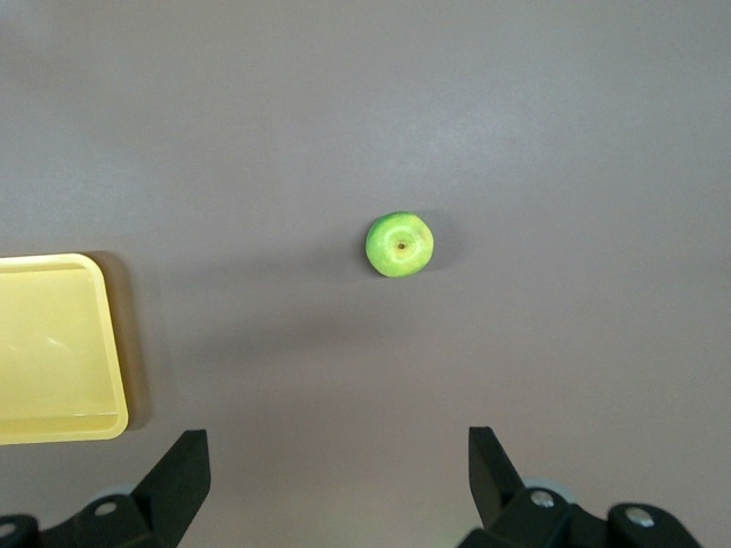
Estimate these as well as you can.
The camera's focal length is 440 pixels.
the depth at the tray at (57, 348)?
[A] 0.946 meters
[B] 0.401 meters
[C] 1.452 meters
[D] 0.616 meters
D

the depth at the apple at (400, 246)?
[A] 0.520 meters
[B] 0.989 meters
A

the depth at pixel (30, 469)?
[A] 0.668 meters
[B] 0.345 meters
A

the depth at pixel (451, 306)?
[A] 1.001 meters
[B] 0.590 meters
B

the depth at pixel (404, 234)?
[A] 0.902 meters
[B] 0.517 meters
B

the depth at pixel (384, 257)?
[A] 0.524 meters
[B] 0.248 meters
A

Give me the range from the camera to pixel (244, 198).
[A] 0.573 meters
[B] 1.003 meters
A

What's the camera's distance to pixel (674, 450)?
[A] 5.298 meters
[B] 1.261 meters
[C] 0.615 meters
[D] 2.585 meters
C

